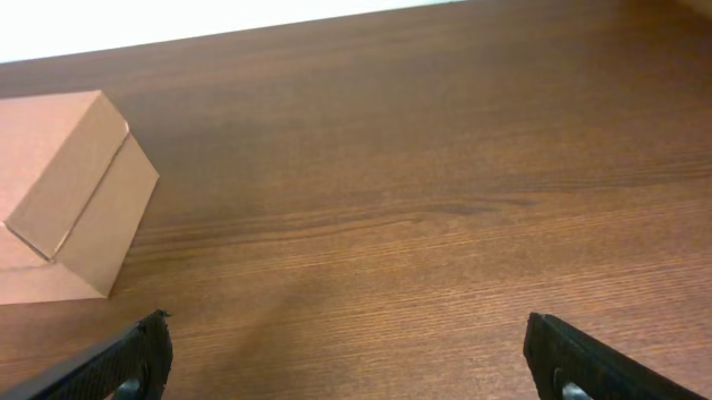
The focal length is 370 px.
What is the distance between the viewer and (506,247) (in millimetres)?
289

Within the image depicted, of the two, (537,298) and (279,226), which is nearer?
(537,298)

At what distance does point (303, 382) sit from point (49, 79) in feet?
1.885

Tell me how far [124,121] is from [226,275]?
0.532ft

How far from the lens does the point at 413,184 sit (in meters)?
0.339

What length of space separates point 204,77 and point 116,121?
214 mm

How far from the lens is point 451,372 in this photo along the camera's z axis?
232mm

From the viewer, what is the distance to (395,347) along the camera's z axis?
0.245 metres

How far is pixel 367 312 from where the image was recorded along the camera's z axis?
0.262 m

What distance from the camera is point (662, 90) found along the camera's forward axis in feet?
1.334

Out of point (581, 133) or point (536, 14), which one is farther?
point (536, 14)

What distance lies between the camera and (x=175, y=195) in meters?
0.350

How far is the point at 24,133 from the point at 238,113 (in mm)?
207

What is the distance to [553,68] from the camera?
0.448 m

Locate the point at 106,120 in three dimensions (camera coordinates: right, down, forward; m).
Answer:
(-0.201, -0.064, 0.290)

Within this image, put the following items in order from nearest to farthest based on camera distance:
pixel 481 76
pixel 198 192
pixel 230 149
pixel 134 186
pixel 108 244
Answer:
1. pixel 108 244
2. pixel 134 186
3. pixel 198 192
4. pixel 230 149
5. pixel 481 76

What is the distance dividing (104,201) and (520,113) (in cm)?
40.2

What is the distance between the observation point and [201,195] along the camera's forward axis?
1.141ft

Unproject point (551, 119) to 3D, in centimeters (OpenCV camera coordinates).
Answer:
(20.5, -8.5, 38.6)

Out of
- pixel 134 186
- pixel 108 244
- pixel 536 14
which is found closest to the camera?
pixel 108 244

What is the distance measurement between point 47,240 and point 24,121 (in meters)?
0.103

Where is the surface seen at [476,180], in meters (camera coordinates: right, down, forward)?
(0.110, -0.018, 0.337)

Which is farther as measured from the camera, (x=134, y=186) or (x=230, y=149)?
(x=230, y=149)
